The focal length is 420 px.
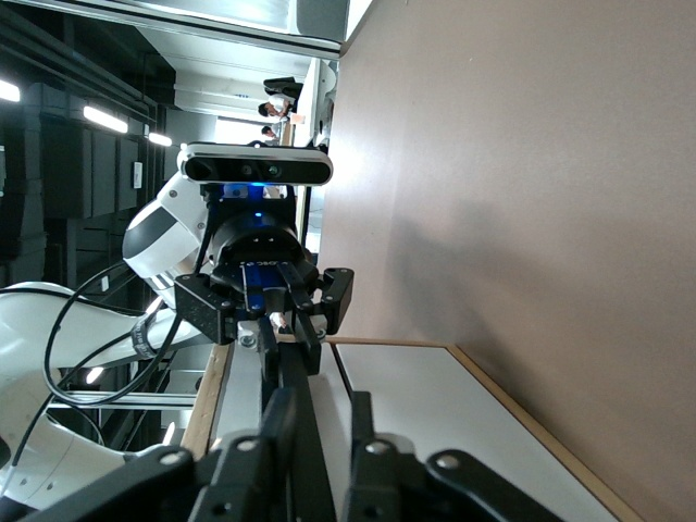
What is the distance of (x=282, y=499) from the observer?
0.131 meters

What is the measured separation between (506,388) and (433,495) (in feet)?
0.699

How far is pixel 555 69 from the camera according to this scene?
10.68 inches

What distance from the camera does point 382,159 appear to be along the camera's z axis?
0.684 m

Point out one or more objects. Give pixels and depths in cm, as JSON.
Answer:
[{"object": "handle", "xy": [294, 370], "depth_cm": 21.4}]

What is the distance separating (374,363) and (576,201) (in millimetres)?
176

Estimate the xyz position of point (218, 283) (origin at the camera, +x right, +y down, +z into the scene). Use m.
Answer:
(-0.090, 0.014, 0.285)

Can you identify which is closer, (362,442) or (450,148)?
(362,442)

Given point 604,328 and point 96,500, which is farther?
point 604,328

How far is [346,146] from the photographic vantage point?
102.0 cm

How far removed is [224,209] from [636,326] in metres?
0.276

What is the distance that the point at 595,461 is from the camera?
0.214 m

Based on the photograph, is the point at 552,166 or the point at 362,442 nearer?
the point at 362,442

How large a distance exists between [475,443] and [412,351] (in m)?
0.125

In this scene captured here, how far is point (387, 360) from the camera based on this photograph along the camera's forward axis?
1.068 feet

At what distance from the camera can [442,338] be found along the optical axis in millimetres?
406

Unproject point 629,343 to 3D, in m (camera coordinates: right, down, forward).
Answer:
(0.134, 0.039, 0.201)

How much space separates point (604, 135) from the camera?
8.91 inches
